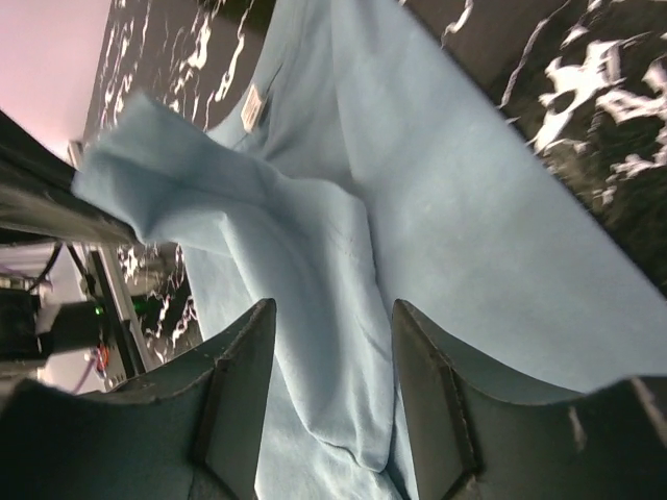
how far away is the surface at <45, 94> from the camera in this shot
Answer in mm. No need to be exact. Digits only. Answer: 567
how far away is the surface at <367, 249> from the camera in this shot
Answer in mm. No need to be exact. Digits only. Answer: 198
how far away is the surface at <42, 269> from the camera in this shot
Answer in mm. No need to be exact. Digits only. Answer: 498
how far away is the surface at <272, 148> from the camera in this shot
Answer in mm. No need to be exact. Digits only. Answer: 254
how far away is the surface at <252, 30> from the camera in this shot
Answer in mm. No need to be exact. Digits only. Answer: 276
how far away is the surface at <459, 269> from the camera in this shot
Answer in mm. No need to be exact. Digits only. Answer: 171
